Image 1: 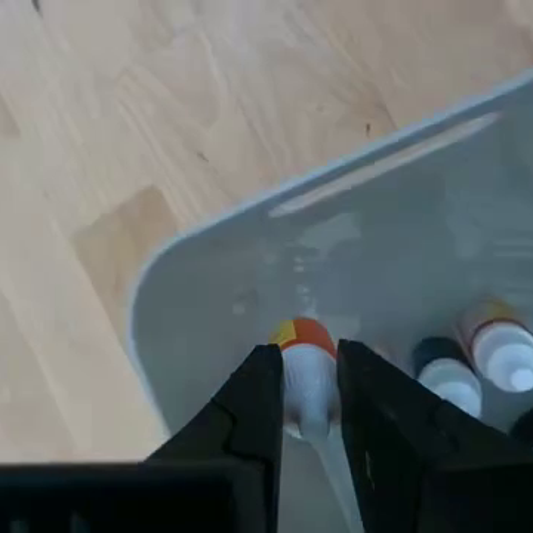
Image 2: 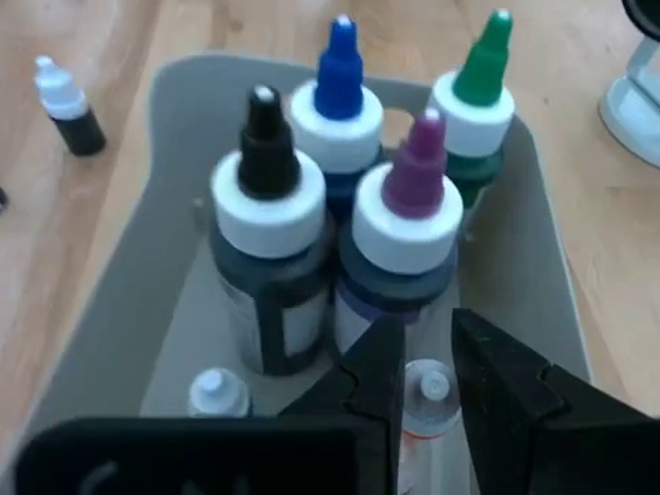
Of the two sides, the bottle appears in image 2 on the left.
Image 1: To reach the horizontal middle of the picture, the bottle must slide left.
